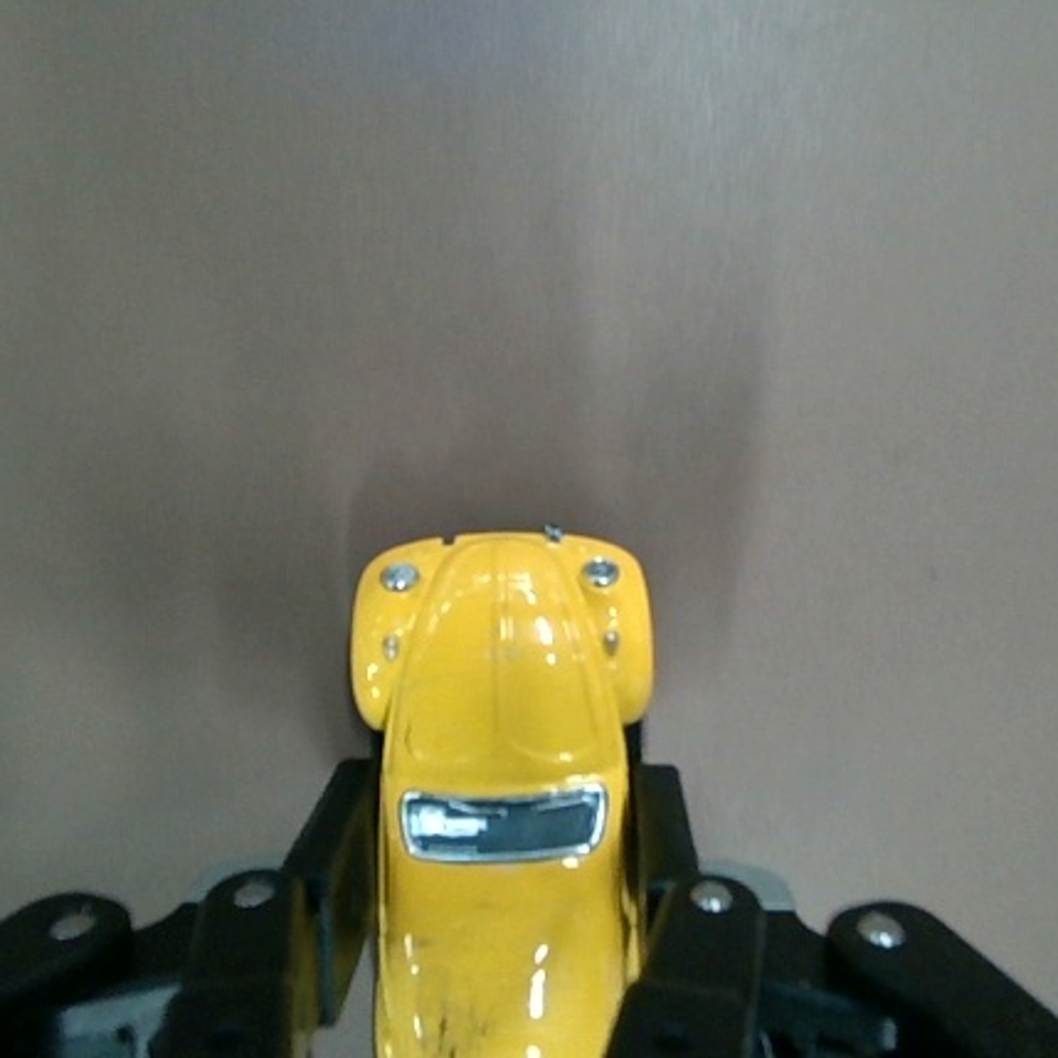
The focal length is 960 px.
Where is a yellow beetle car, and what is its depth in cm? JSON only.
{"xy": [501, 644], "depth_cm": 14.0}
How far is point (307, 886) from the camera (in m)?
0.12
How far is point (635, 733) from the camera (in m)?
0.16
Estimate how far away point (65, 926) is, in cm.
10.7
